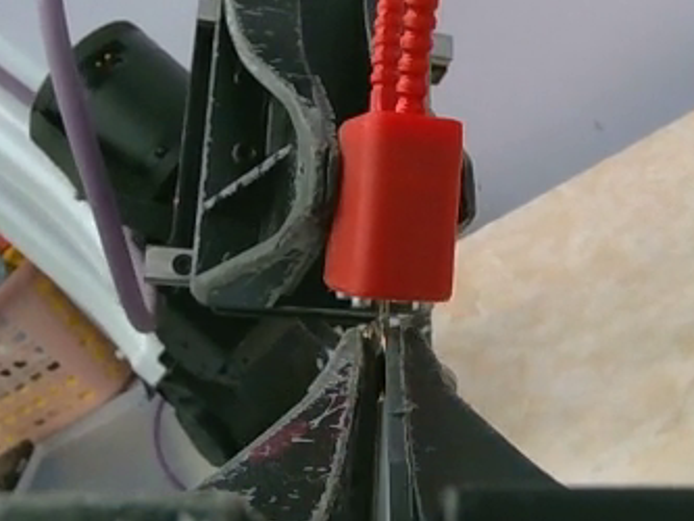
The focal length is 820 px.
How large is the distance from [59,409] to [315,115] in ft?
2.676

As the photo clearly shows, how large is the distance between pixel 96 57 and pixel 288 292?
16.6 cm

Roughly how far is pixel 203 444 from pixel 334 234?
1.192 ft

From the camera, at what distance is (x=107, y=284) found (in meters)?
0.442

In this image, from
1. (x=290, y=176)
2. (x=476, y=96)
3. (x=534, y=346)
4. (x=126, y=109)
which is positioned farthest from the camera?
(x=476, y=96)

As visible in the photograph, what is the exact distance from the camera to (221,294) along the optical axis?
0.672ft

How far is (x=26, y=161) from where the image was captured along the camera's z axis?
402 millimetres

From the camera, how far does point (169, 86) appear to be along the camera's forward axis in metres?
0.323

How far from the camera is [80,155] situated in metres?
0.302

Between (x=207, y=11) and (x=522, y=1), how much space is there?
1.604ft

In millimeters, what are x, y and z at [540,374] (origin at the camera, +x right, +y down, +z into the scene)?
(123, 72, 511)

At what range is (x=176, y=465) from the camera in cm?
70.6

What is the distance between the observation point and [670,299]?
19.17 inches

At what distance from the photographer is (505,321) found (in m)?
0.577

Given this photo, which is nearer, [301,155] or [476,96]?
[301,155]

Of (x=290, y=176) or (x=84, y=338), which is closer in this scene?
(x=290, y=176)

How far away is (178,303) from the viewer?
0.354 meters

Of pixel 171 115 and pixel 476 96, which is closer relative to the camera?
pixel 171 115

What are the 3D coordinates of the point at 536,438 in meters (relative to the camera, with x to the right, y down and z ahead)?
(0.110, 0.103, 0.470)

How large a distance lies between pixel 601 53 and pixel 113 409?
1.984 ft

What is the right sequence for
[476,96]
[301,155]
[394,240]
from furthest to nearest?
[476,96]
[301,155]
[394,240]

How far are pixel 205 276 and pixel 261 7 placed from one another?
7.4 cm

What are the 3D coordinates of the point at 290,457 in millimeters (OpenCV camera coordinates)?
(-6, 21, 88)
